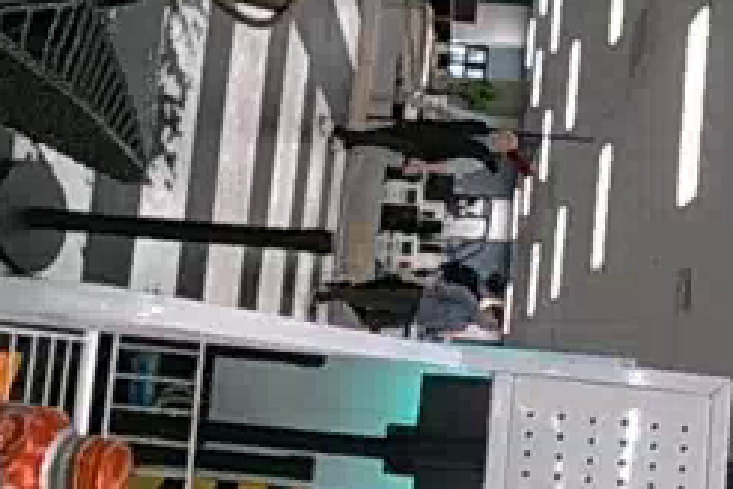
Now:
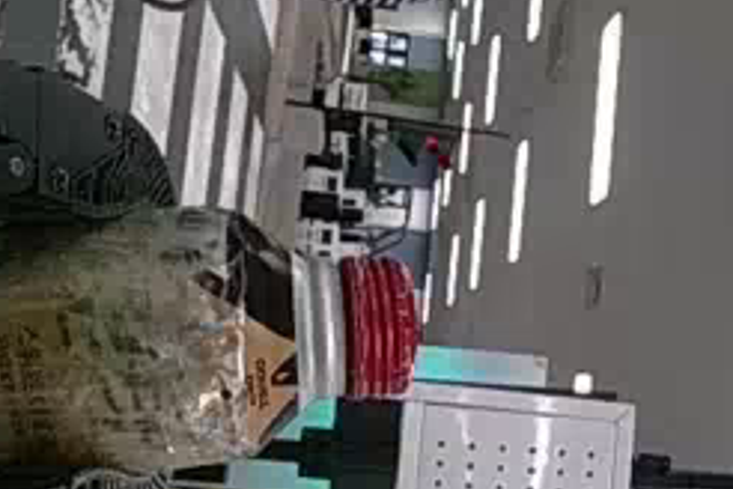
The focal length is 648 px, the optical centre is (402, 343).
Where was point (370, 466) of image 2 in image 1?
[455, 464]
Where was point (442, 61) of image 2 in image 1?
[521, 70]
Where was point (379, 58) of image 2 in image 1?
[458, 70]
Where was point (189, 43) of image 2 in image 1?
[275, 62]
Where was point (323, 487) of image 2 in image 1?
[407, 485]
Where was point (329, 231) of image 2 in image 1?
[409, 242]
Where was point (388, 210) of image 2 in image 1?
[468, 220]
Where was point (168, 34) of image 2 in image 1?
[257, 50]
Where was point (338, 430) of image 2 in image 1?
[422, 427]
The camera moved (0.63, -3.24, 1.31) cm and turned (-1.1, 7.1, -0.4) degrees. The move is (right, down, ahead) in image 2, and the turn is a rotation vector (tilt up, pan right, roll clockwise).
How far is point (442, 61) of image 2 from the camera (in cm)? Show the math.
Same point in image 1: (521, 70)
Lens distortion: small
Corrected for the turn = (521, 70) rotated by (1.1, -7.1, 0.4) degrees = (442, 60)
Shift in y = 60 - 61 = -1 px, too small to triangulate
Depth ~ 788.8 cm
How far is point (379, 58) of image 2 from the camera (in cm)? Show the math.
Same point in image 1: (458, 70)
Lens distortion: small
Corrected for the turn = (458, 70) rotated by (1.1, -7.1, 0.4) degrees = (380, 56)
Shift in y = 56 - 58 = -2 px, too small to triangulate
Depth ~ 787.4 cm
